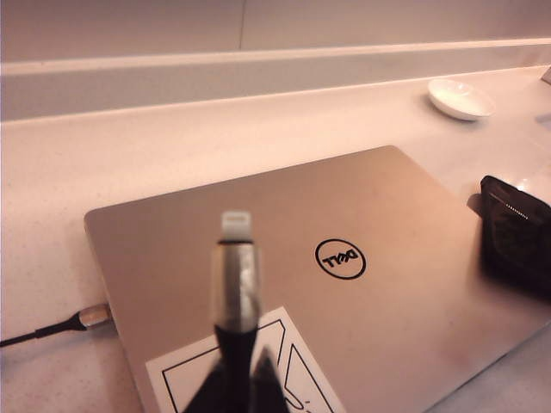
> Distance of the small white dish seen at <461, 97> from the lens? (in cm) Roughly is fine.
60 cm
> the depth at the laptop seen at <293, 275>? (in cm) Roughly is fine.
28 cm
> Say the depth of the spot at <174, 212>. (in cm) Roughly is fine.
31 cm
> Which of the spot at <186, 109> and the spot at <346, 362> is the camera farther from?
The spot at <186, 109>
> Figure out whether the spot at <341, 162> or the spot at <264, 266> is nearer the camera.
The spot at <264, 266>
